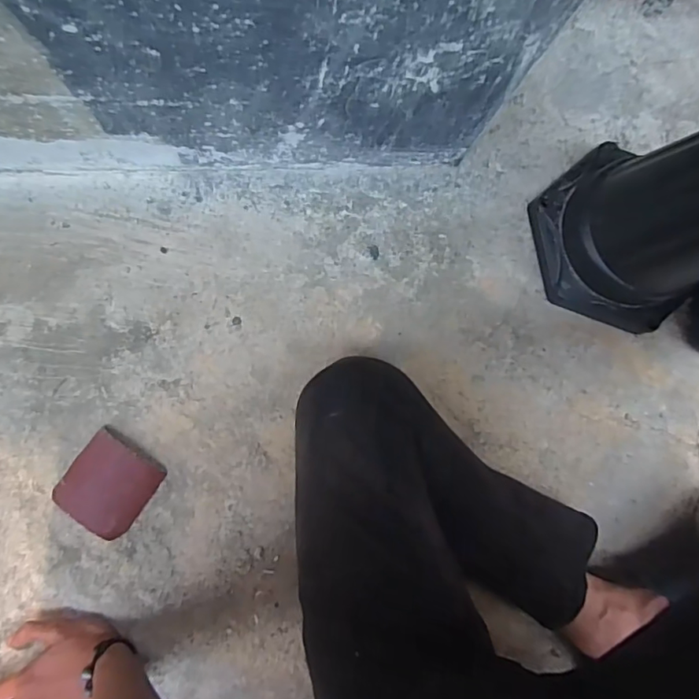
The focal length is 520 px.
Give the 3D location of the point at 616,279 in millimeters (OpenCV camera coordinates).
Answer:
(318, -87, 643)

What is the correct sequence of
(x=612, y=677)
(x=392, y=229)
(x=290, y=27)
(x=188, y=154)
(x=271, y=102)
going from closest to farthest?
1. (x=290, y=27)
2. (x=612, y=677)
3. (x=271, y=102)
4. (x=188, y=154)
5. (x=392, y=229)

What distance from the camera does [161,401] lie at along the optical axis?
633mm

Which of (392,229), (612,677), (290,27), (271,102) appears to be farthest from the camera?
(392,229)

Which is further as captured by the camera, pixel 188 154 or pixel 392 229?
pixel 392 229

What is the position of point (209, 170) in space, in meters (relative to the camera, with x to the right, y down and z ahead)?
(-0.181, -0.231, 0.650)

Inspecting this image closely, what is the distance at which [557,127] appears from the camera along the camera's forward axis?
0.72 m

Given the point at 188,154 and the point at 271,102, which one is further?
the point at 188,154

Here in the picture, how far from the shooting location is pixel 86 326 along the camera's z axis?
24.59 inches

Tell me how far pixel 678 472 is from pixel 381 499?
0.45 metres

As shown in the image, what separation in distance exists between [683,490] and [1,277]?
0.91m

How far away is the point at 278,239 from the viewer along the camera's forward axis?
664 mm

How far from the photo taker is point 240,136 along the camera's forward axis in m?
0.56

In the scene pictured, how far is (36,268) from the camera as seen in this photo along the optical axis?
0.62 metres

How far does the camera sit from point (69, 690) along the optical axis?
0.57 meters

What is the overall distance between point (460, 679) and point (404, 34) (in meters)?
0.54

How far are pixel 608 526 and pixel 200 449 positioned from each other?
20.56 inches

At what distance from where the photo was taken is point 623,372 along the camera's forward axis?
0.71 m

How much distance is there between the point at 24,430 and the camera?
0.61 metres

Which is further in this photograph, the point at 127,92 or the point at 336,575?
the point at 336,575

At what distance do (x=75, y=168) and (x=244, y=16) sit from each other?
0.38 m

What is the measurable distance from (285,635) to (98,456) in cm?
30.5

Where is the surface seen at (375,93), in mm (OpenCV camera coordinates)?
(22, -244, 486)
